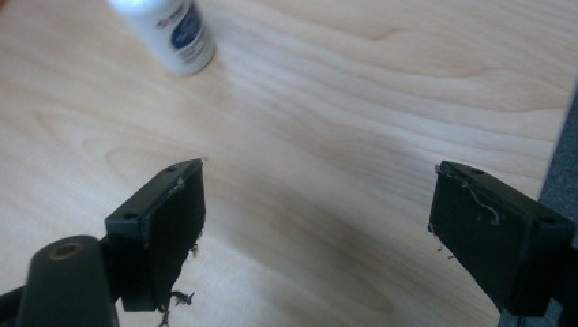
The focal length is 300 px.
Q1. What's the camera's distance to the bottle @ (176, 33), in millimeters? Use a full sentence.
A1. Relative to the camera, the bottle @ (176, 33) sits at a depth of 129 millimeters.

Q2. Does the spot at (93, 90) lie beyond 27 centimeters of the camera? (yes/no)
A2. no

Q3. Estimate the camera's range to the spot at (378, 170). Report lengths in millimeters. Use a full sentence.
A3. From where the picture was taken, the spot at (378, 170) is about 146 millimeters away.

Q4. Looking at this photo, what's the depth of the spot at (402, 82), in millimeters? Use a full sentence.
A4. The distance between the lens and the spot at (402, 82) is 155 millimeters.

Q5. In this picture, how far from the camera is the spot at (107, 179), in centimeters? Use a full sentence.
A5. From the lens, the spot at (107, 179) is about 14.8 centimeters away.

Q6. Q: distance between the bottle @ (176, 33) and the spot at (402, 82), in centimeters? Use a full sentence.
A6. The bottle @ (176, 33) and the spot at (402, 82) sit about 11.3 centimeters from each other.

